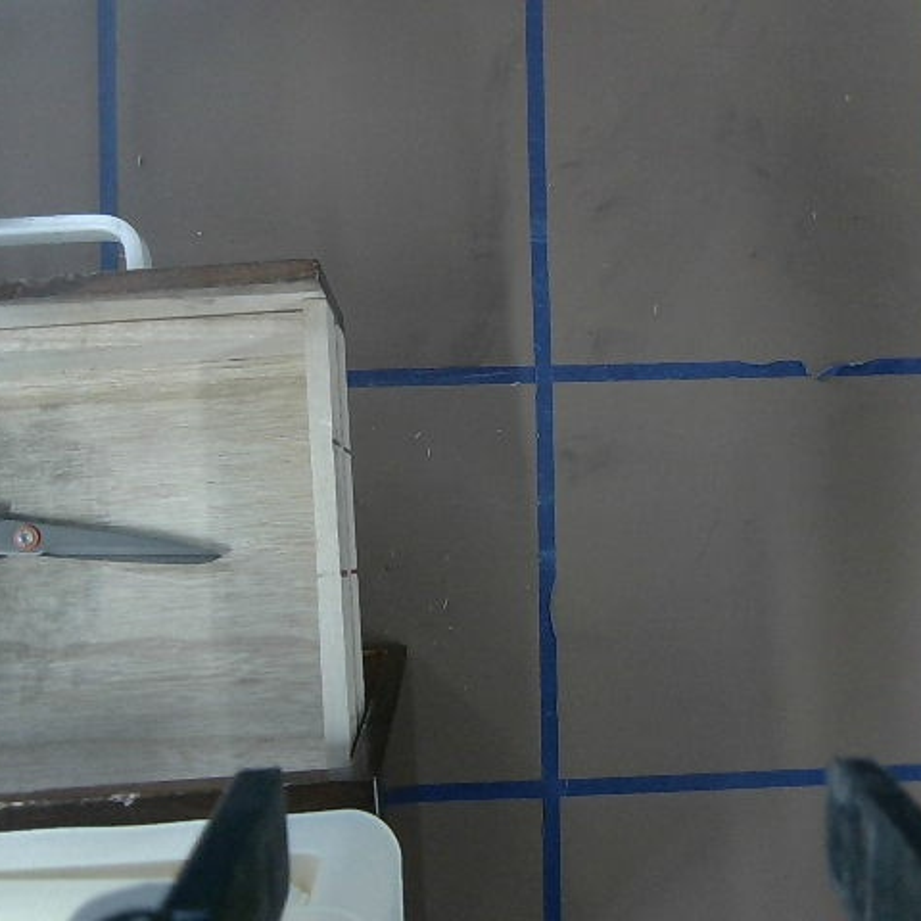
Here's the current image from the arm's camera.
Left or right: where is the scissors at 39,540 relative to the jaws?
left
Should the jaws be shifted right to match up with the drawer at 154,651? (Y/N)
N
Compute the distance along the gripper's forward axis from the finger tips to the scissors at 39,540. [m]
~0.213 meters
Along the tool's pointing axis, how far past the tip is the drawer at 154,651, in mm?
~211 millimeters
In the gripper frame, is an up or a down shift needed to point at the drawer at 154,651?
down
